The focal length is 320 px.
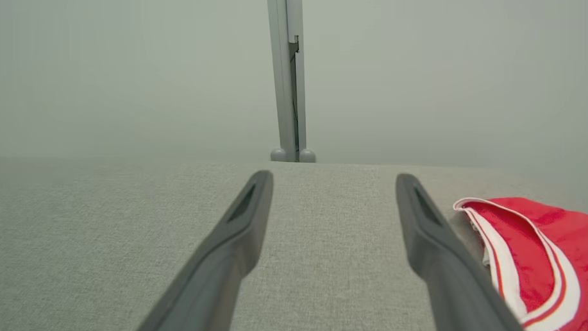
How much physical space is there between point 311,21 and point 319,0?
41 millimetres

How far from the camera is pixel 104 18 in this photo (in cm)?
70.6

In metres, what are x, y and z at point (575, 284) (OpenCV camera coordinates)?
(0.214, 0.092, 0.207)

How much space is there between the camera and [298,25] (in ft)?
2.06

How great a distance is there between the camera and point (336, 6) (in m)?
0.59

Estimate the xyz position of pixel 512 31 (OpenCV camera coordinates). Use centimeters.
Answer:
(41.4, -25.8, 53.9)

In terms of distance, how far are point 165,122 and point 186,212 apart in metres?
0.51

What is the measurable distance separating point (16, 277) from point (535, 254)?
447 mm

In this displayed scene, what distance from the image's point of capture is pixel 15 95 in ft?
2.80

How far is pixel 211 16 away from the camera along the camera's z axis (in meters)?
0.65

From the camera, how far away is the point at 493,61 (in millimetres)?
573

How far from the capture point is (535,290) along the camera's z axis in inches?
8.45

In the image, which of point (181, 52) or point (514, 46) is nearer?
point (514, 46)

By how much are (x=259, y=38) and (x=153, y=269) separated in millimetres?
511

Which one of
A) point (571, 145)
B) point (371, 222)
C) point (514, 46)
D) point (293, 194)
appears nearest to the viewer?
point (371, 222)

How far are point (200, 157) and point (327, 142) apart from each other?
328 mm

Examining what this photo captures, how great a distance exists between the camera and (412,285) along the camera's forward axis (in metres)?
0.25

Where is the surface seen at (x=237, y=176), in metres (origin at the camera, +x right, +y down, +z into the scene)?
(-0.074, 0.014, 0.436)

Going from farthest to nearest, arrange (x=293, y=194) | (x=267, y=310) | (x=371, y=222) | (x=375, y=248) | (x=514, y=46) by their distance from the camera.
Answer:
(x=514, y=46) > (x=293, y=194) > (x=371, y=222) > (x=375, y=248) > (x=267, y=310)

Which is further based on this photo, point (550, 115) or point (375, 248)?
point (550, 115)

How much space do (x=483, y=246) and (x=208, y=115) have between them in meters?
0.65

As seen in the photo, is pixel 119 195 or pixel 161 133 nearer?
pixel 119 195

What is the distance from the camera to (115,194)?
407 mm
